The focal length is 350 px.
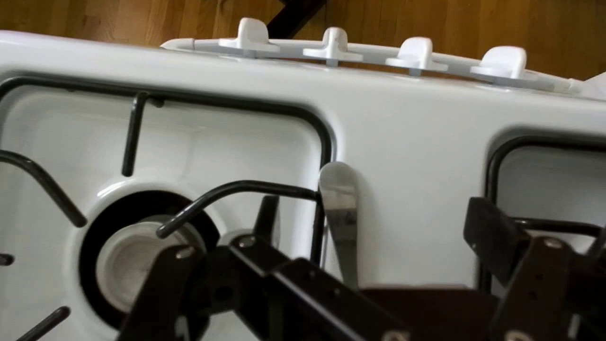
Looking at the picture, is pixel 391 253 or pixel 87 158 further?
pixel 87 158

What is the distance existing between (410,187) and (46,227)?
9.87 inches

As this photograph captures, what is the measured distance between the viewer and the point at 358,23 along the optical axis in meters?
1.178

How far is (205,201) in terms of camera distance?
0.631 feet

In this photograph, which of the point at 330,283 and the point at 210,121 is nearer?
the point at 330,283

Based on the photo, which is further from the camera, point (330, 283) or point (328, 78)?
point (328, 78)

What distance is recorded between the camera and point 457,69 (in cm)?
27.6

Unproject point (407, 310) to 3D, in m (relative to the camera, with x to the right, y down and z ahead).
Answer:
(0.026, 0.035, 0.088)

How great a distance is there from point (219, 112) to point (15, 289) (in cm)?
18.6

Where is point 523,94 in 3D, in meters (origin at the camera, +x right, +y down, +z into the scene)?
(0.144, -0.052, 0.230)

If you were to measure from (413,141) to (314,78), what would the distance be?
76mm

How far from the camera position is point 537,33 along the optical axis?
1210mm

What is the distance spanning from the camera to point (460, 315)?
3.39 inches

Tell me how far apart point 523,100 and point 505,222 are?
133 mm

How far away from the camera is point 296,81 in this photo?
22.7 centimetres

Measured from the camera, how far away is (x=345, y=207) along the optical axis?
0.213m

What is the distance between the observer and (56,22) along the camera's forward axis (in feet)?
3.593
